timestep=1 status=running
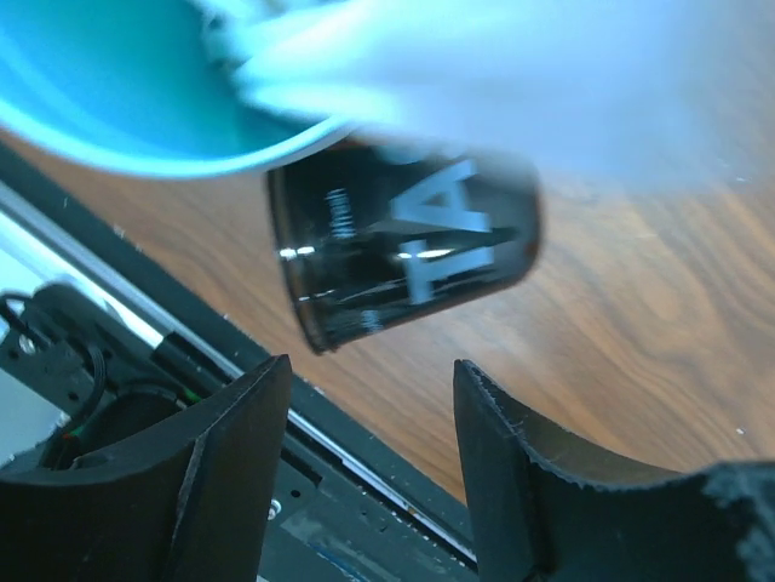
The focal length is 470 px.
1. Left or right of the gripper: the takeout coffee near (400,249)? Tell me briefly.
I'm going with right.
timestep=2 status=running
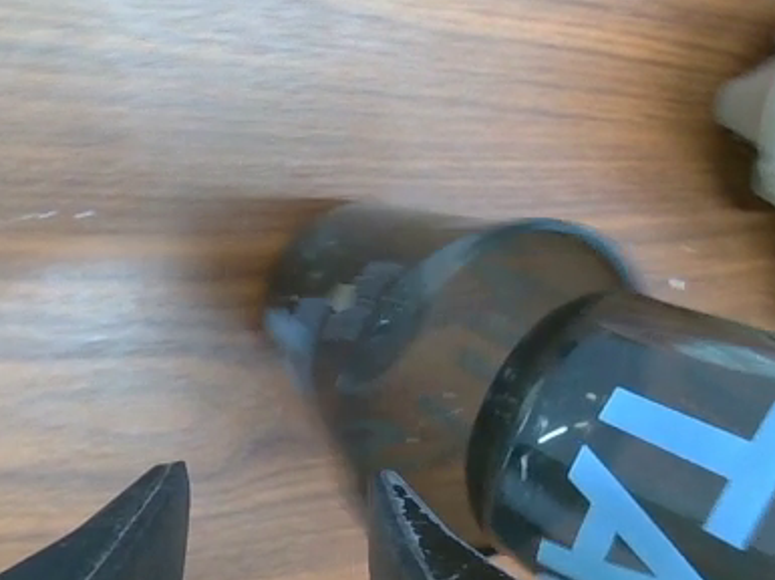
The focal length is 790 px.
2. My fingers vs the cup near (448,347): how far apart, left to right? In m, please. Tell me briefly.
I'd say 0.036 m right.
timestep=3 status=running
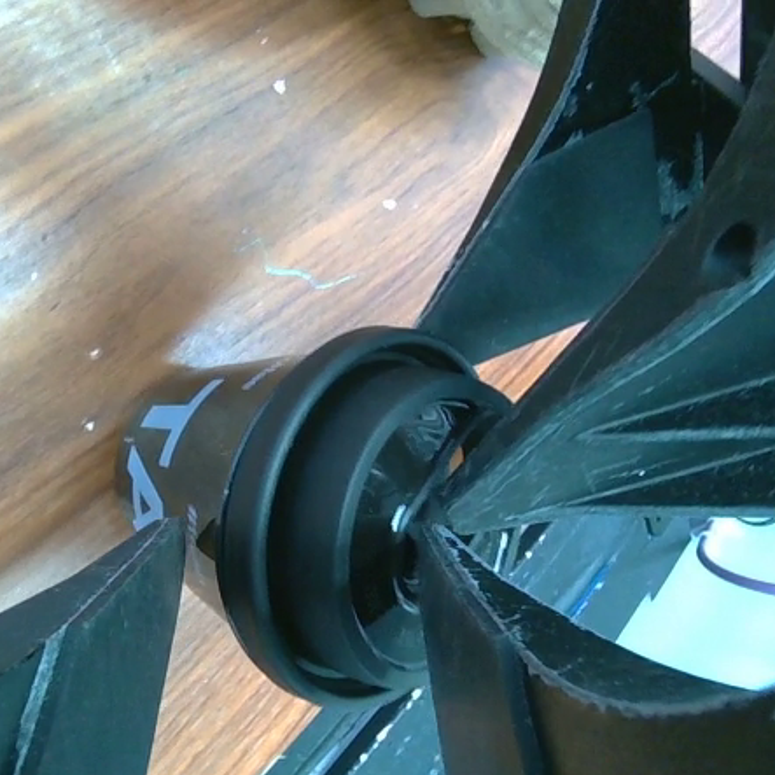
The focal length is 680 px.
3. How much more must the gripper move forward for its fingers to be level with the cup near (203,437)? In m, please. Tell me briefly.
The cup near (203,437): 0.022 m.
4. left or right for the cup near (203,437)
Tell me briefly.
Left, as far as I can tell.
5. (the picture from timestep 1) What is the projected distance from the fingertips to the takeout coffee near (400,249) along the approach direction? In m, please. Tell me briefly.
I'd say 0.051 m.
